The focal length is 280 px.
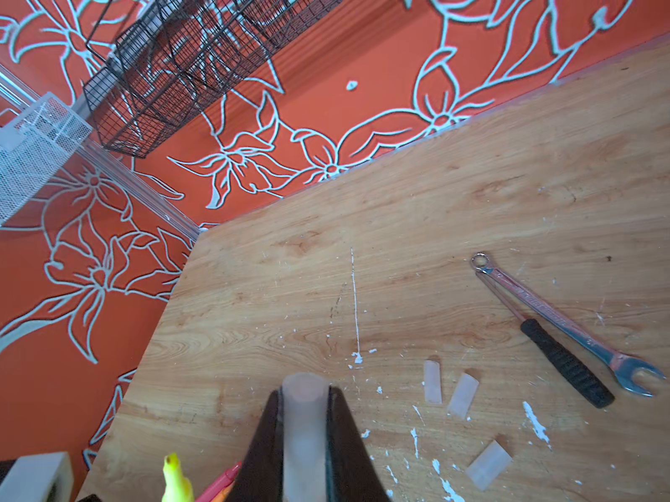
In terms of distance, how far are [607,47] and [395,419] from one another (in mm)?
551

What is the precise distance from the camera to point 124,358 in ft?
2.08

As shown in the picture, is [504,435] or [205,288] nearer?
[504,435]

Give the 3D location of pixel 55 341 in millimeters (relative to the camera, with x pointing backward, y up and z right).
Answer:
(-530, -177, -579)

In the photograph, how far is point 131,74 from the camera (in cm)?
48.2

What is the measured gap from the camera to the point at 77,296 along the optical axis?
575 mm

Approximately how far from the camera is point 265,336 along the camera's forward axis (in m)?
0.46

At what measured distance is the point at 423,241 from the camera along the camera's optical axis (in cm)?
41.1

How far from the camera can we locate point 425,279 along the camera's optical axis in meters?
0.38

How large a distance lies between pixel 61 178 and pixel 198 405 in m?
0.58

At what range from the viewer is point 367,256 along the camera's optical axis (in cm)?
44.7

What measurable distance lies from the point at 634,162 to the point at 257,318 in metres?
0.53

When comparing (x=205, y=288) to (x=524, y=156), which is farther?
(x=205, y=288)

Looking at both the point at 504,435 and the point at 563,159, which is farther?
the point at 563,159

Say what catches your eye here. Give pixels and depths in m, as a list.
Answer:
- table [392, 269]: 0.412 m

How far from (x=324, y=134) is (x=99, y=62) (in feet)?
1.47

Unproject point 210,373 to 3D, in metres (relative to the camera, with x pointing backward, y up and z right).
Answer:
(-0.482, -0.203, -0.221)

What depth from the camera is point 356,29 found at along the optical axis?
434 millimetres
